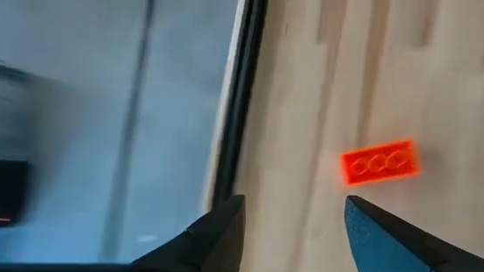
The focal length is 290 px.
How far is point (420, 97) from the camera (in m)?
0.261
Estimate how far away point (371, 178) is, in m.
0.259
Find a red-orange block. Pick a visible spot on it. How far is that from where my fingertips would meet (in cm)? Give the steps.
Where the fingertips would meet: at (300, 210), depth ≈ 11.0 cm
Red-orange block: at (382, 162), depth ≈ 25.6 cm
Forward = object depth − fingertip depth = 25.6 − 11.0 = 14.6 cm
Right of the fingertips ≈ 8.7 cm
Down from the fingertips ≈ -1.7 cm
Straight-line distance = √(forward² + right² + down²) = √(14.6² + 8.7² + (-1.7)²) = 17.1 cm
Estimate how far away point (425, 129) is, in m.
0.258
